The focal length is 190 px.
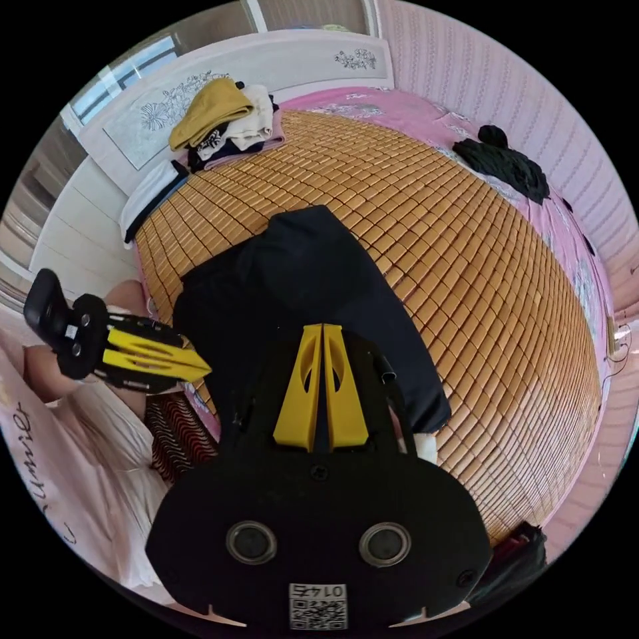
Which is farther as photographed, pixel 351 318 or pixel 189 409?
pixel 189 409

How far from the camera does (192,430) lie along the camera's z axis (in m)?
0.405

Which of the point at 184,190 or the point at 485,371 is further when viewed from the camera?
the point at 184,190

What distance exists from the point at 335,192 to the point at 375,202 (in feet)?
0.262

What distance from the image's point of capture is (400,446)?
0.185ft

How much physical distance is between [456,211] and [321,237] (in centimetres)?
31.0

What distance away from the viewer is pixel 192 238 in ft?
1.074

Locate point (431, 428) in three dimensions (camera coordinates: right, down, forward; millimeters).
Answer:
(153, 140, 207)

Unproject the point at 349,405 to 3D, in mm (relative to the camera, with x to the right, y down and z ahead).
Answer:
(11, 31, 69)

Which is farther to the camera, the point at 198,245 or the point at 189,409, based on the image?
the point at 189,409

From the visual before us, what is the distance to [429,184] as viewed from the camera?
0.310 metres

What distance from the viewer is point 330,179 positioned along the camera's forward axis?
0.325 metres

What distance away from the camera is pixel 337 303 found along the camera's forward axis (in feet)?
0.797

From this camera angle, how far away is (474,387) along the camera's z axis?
0.220m

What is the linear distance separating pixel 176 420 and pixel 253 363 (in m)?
0.392

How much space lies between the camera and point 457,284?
256 millimetres

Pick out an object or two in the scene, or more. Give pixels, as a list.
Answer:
- dark crumpled garment (502, 162)
- pink bedsheet (566, 233)
- white headboard (166, 112)

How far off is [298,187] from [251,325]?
302mm
